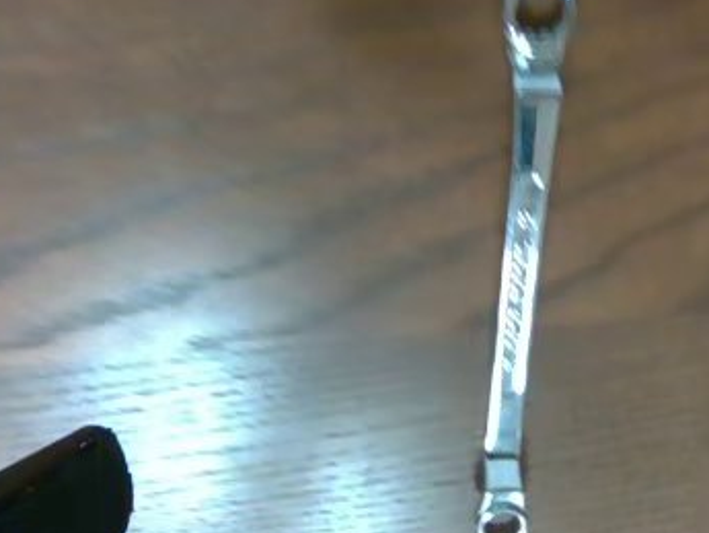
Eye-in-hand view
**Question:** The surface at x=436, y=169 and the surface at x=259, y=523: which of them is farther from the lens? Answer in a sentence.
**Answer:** Between the surface at x=436, y=169 and the surface at x=259, y=523, the object deeper in the scene is the surface at x=259, y=523.

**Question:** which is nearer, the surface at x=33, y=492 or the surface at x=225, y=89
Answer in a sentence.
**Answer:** Looking at the surface at x=33, y=492 and the surface at x=225, y=89, the camera sits closer to the surface at x=33, y=492.

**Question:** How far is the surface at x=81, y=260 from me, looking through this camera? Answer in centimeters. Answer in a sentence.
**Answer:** The surface at x=81, y=260 lies at roughly 19.5 cm from the camera.

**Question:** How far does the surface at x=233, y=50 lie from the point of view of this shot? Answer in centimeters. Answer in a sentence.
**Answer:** In camera coordinates, the surface at x=233, y=50 has a depth of 17.4 cm.

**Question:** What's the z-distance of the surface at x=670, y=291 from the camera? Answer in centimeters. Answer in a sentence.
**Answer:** The surface at x=670, y=291 appears at a camera distance of 18.9 cm.

